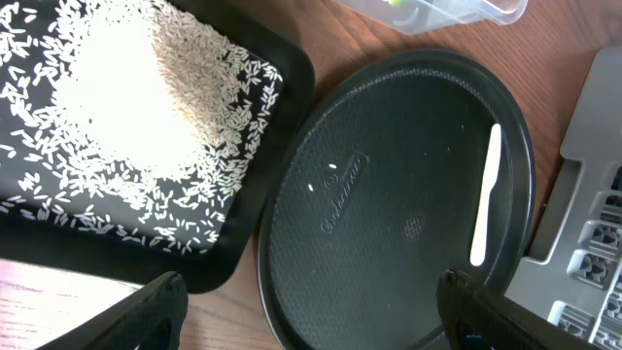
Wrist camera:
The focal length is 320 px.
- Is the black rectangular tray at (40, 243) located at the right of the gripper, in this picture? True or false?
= False
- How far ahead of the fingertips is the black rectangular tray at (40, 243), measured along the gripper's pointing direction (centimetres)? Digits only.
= 8.8
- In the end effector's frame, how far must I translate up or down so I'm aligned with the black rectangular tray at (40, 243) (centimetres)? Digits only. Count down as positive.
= 5.4
